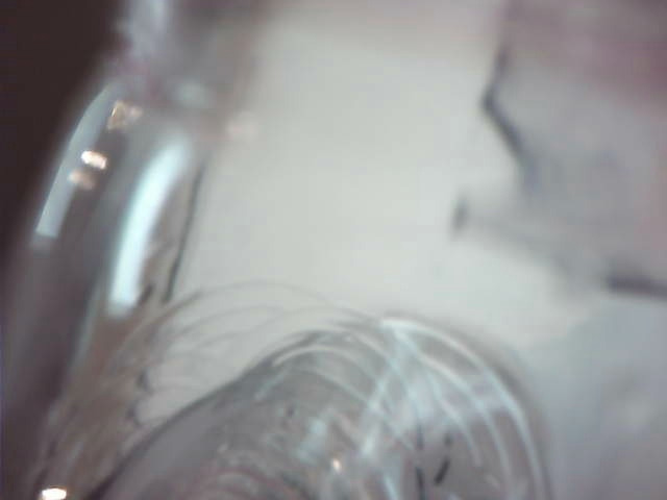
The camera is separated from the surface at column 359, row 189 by 9.6 inches.
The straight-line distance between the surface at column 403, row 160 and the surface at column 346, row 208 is 1.6 inches.
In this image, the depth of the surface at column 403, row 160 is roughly 8.9 inches.
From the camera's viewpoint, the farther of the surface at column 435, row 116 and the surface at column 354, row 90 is the surface at column 354, row 90.
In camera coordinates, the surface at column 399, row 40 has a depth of 9.7 inches.
